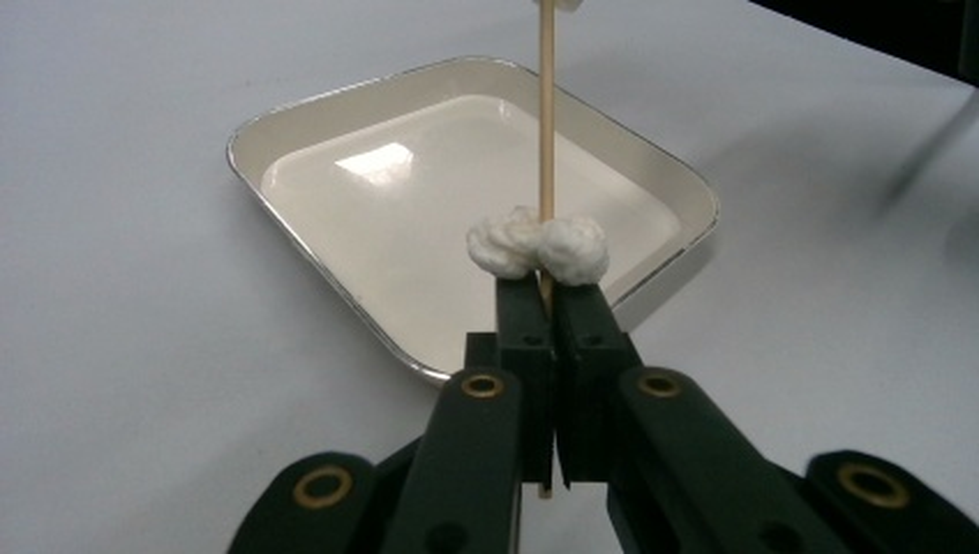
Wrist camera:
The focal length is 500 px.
line length the white tray seen at x=379, y=165 to the white puff seen at x=573, y=252 = 15.4 cm
which nearer the white tray seen at x=379, y=165 vs the white puff seen at x=573, y=252 = The white puff
the white puff seen at x=573, y=252 grip opening = 1.1 cm
